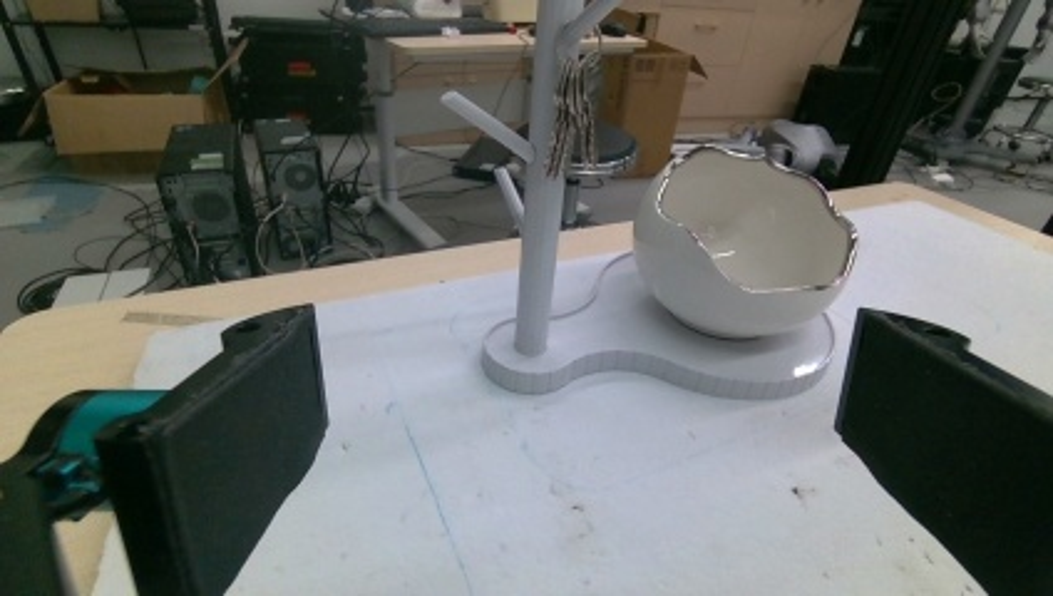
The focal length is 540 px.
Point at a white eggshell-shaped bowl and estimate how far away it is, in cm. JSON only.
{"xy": [743, 237], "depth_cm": 39.7}
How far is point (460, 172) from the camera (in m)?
2.326
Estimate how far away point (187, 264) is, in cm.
139.6
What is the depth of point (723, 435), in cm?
30.3
